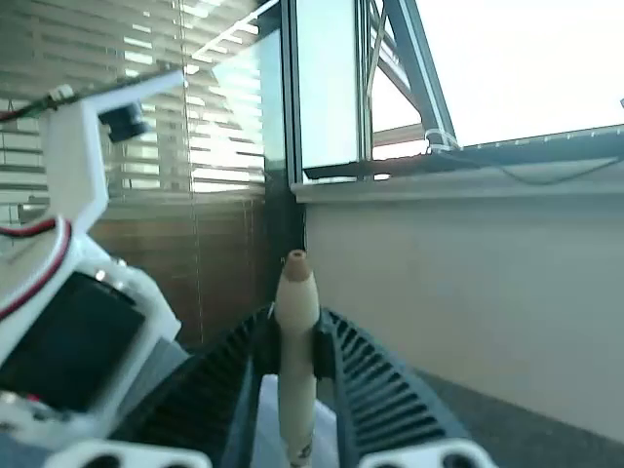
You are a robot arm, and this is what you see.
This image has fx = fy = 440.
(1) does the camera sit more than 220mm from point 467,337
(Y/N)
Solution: Y
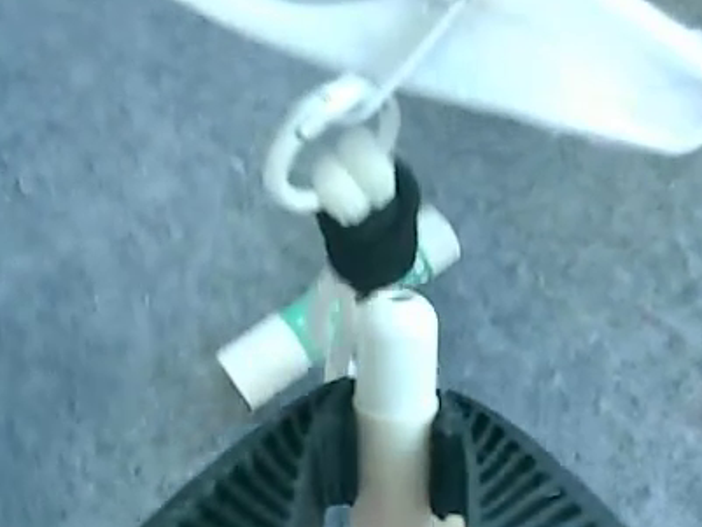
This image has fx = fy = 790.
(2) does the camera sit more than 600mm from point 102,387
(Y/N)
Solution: N
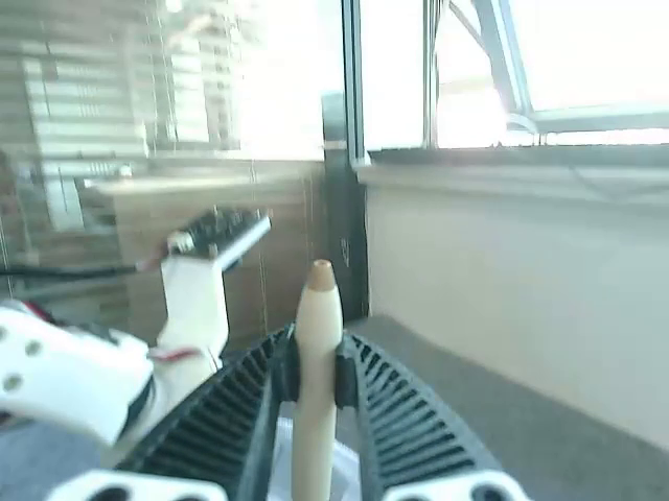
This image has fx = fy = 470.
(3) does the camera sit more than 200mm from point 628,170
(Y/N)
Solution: Y
